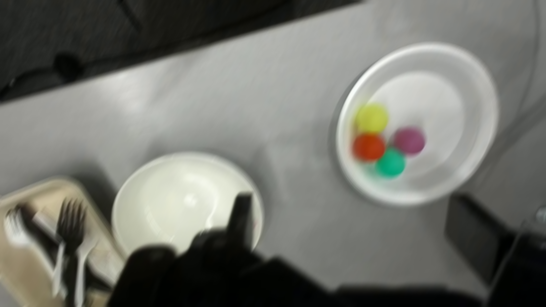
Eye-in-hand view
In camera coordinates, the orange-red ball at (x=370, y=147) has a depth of 18in.
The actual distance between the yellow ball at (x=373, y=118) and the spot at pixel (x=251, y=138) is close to 6in.
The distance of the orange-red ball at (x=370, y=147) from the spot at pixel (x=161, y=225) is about 11in.
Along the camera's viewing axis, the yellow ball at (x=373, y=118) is 18in out.
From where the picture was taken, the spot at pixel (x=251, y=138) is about 19in away.
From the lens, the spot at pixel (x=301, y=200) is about 21in away.
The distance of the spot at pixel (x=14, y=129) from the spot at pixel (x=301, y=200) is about 15in.
